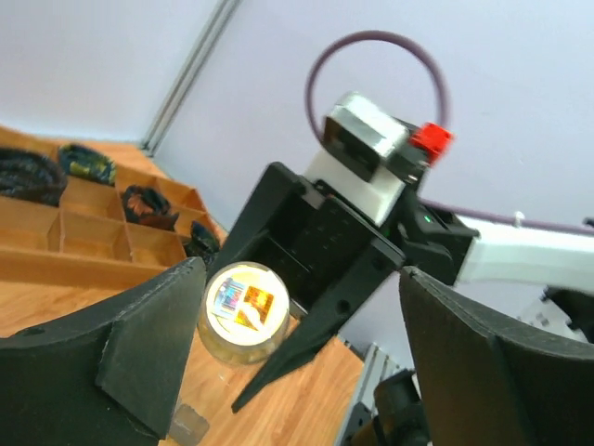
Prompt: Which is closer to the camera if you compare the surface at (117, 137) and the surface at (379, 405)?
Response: the surface at (379, 405)

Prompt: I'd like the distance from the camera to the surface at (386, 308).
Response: 797 millimeters

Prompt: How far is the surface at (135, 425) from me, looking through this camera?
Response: 92 millimeters

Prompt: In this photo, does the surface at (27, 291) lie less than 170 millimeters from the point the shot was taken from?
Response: nope

